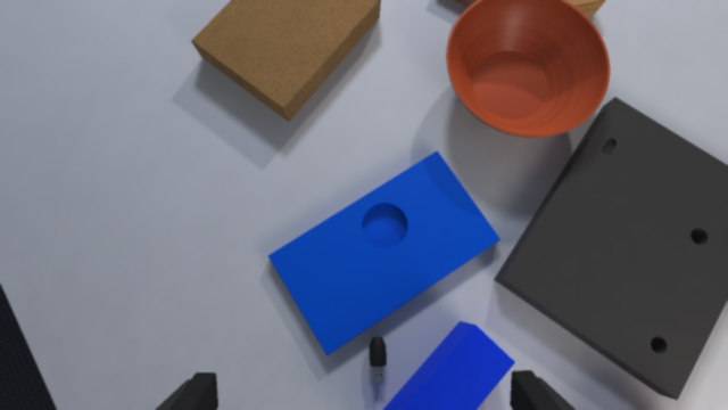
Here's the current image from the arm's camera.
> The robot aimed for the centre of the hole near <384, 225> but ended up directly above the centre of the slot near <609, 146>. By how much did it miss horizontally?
approximately 8 inches
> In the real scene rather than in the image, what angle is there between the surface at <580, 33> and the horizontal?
approximately 61°
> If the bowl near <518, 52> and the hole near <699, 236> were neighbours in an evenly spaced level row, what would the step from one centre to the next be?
approximately 8 inches
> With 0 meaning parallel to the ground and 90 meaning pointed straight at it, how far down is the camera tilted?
approximately 77°
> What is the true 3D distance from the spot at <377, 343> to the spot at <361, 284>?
approximately 2 inches
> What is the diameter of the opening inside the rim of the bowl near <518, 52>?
approximately 5 inches
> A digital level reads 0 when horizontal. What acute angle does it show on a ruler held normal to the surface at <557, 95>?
approximately 46°
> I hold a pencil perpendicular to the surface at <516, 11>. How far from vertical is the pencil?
approximately 54°
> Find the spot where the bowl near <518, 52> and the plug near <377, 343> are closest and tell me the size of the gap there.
approximately 7 inches
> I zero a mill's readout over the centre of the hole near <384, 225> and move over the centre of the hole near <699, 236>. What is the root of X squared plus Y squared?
approximately 10 inches
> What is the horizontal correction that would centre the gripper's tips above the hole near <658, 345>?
approximately 9 inches
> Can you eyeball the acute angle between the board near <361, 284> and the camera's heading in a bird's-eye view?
approximately 54°
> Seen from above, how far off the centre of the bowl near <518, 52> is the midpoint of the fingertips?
approximately 10 inches
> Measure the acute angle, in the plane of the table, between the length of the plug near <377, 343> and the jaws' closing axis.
approximately 89°
